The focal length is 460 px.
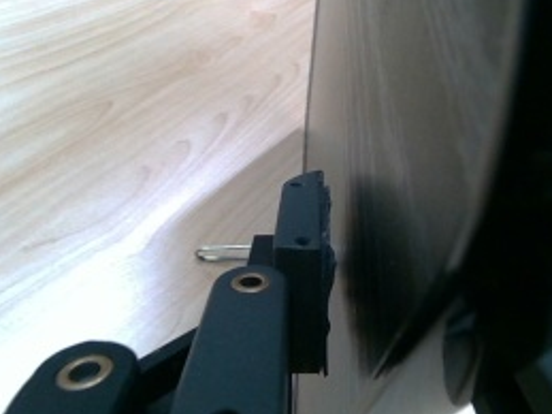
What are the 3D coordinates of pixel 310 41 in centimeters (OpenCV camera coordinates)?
(3.8, -17.9, 50.0)

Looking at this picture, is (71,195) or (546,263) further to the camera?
(71,195)

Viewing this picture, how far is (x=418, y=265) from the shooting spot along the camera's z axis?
0.199 ft

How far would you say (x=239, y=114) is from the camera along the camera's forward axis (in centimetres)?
40.7

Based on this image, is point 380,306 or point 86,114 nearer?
point 380,306

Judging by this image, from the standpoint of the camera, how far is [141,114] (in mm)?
373

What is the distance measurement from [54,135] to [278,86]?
20.1 cm

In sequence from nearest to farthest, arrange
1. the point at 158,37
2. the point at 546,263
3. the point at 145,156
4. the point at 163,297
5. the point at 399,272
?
the point at 546,263 → the point at 399,272 → the point at 163,297 → the point at 145,156 → the point at 158,37

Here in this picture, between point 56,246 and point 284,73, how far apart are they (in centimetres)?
26.7

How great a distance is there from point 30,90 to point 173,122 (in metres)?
0.102

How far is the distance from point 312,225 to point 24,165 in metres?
0.286

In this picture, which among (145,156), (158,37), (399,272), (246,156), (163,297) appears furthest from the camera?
(158,37)

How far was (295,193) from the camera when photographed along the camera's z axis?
4.19 inches

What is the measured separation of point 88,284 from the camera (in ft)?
0.943

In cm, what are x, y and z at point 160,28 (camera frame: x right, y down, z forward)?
(-10.5, -16.4, 43.4)

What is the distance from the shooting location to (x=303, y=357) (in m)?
0.085

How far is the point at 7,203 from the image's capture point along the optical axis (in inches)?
11.79

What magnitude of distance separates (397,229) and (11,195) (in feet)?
0.976

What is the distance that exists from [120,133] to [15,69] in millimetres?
90

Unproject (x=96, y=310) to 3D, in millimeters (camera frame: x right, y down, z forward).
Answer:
(-104, 61, 281)

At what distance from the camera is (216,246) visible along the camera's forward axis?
12.91 inches

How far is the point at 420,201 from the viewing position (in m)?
0.060

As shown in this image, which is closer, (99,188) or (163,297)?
(163,297)
